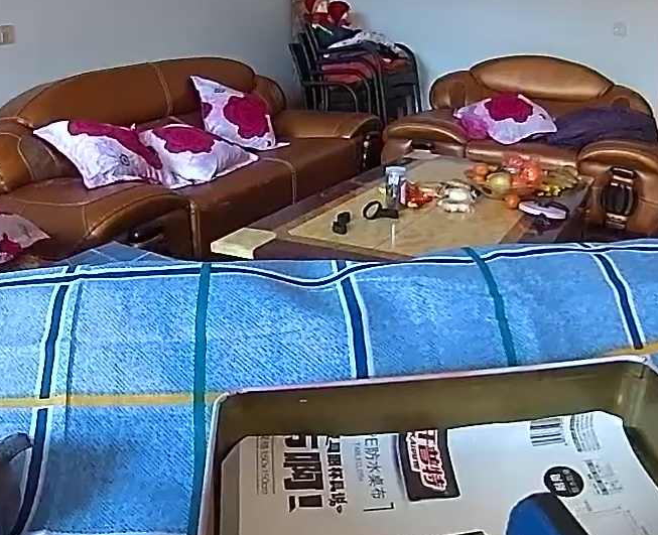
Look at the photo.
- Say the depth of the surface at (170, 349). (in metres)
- About 0.296 metres.
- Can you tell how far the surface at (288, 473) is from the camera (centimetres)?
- About 25.2 centimetres.
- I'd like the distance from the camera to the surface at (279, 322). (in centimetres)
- About 30.7 centimetres.
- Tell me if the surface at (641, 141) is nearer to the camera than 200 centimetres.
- No.
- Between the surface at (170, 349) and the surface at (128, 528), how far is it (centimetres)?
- About 9.6 centimetres.
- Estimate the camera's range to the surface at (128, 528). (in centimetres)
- About 22.7 centimetres.
